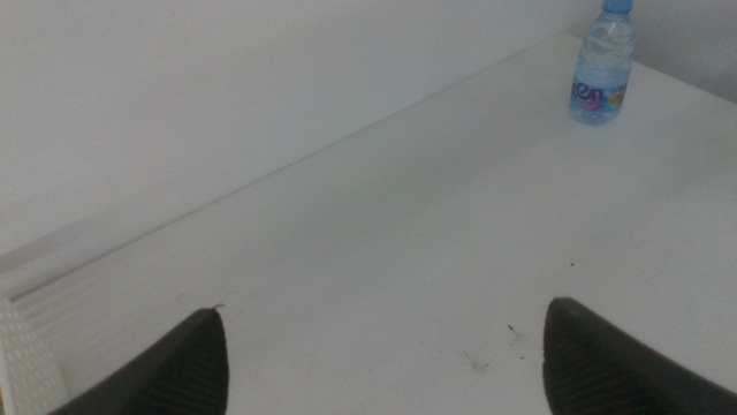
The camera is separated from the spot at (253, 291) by 54.8 centimeters.
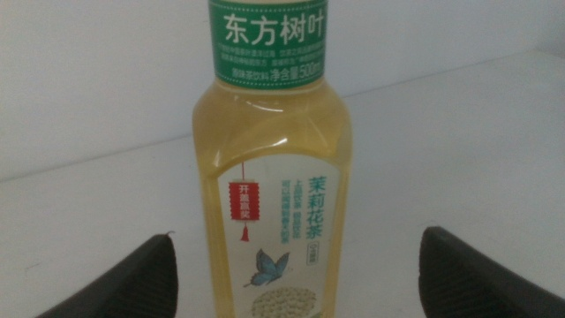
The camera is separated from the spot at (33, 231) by 27.6 centimeters.
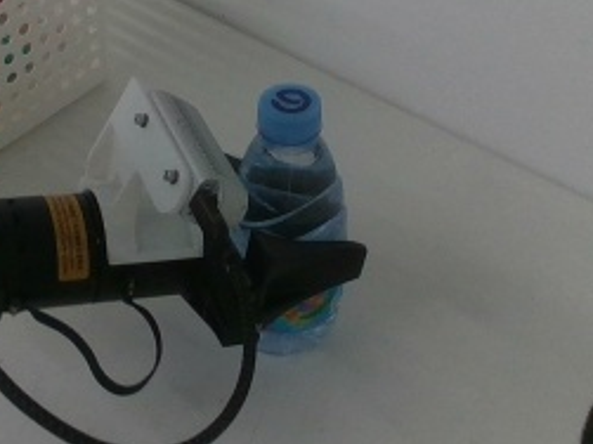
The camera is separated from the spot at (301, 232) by 53.2 centimeters.
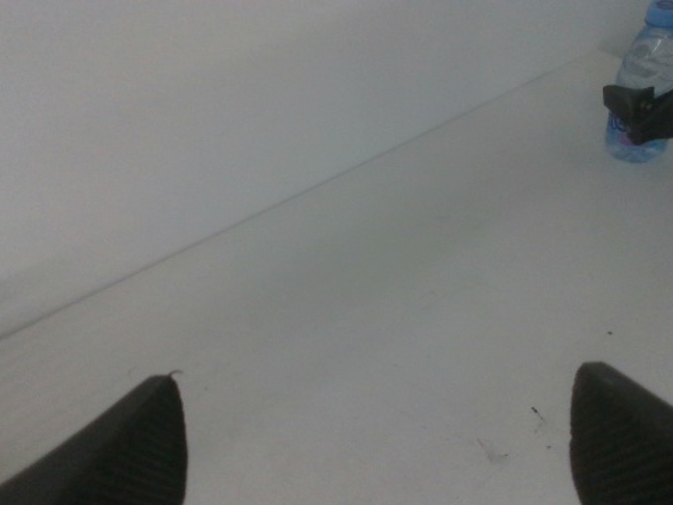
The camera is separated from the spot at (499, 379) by 49.9 centimeters.
